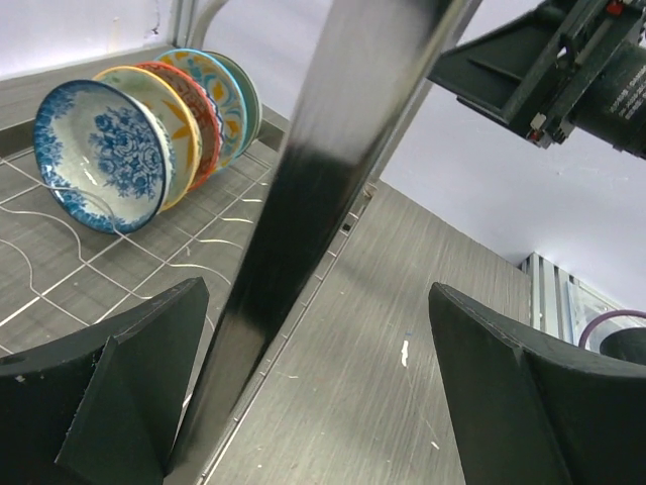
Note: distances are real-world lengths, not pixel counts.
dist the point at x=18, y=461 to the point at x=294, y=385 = 29 cm.
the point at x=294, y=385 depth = 34 cm.
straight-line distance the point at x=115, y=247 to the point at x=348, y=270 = 24 cm.
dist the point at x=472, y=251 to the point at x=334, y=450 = 39 cm.
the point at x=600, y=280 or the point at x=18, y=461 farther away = The point at x=600, y=280.
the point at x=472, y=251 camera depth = 60 cm.
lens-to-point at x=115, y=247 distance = 36 cm.
